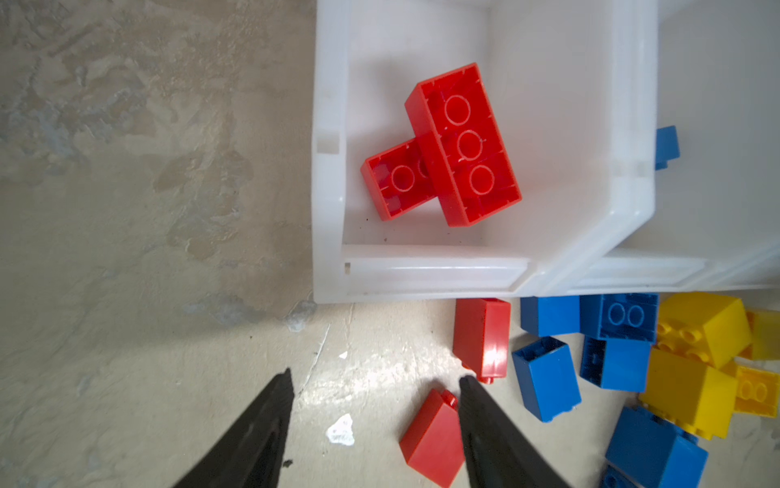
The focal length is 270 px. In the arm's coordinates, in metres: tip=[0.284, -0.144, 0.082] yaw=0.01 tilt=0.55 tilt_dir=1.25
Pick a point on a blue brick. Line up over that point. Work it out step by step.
Blue brick: at (542, 360)
Spot straight below the gripper: (352, 335)
Gap right in the image ≈ 0.121 m
Gap up in the image ≈ -0.018 m
Image right, in the arm's axes = (cos(yaw), sin(yaw)) = (cos(0.01), sin(0.01)) = (1.000, 0.010)
Image up, in the arm's axes = (-sin(yaw), cos(yaw)) = (-0.010, 1.000)
Move = gap right · image right + gap up · image up = 0.121 · (1.000, 0.010) + (-0.018) · (-0.010, 1.000) = (0.121, -0.017) m
Target = tip + move = (0.284, -0.144) + (0.121, -0.017) = (0.405, -0.161) m
Length of the move = √(0.121² + (-0.017)²) = 0.122 m
Already lined up (within 0.02 m)? 0.122 ≥ 0.02, so no
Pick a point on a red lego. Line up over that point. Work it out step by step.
Red lego: at (432, 443)
Spot straight below the gripper: (352, 335)
Gap right in the image ≈ 0.045 m
Gap up in the image ≈ -0.056 m
Image right, in the arm's axes = (cos(yaw), sin(yaw)) = (cos(0.01), sin(0.01)) = (1.000, 0.010)
Image up, in the arm's axes = (-sin(yaw), cos(yaw)) = (-0.010, 1.000)
Move = gap right · image right + gap up · image up = 0.045 · (1.000, 0.010) + (-0.056) · (-0.010, 1.000) = (0.046, -0.056) m
Target = tip + move = (0.284, -0.144) + (0.046, -0.056) = (0.330, -0.200) m
Length of the move = √(0.046² + (-0.056)²) = 0.072 m
Already lined up (within 0.02 m)? 0.072 ≥ 0.02, so no
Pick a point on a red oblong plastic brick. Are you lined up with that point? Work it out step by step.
Red oblong plastic brick: at (448, 105)
Spot straight below the gripper: (352, 335)
Gap right in the image ≈ 0.039 m
Gap up in the image ≈ 0.110 m
Image right, in the arm's axes = (cos(yaw), sin(yaw)) = (cos(0.01), sin(0.01)) = (1.000, 0.010)
Image up, in the arm's axes = (-sin(yaw), cos(yaw)) = (-0.010, 1.000)
Move = gap right · image right + gap up · image up = 0.039 · (1.000, 0.010) + 0.110 · (-0.010, 1.000) = (0.038, 0.110) m
Target = tip + move = (0.284, -0.144) + (0.038, 0.110) = (0.322, -0.034) m
Length of the move = √(0.038² + 0.110²) = 0.116 m
Lined up (within 0.02 m)? 0.116 ≥ 0.02, so no
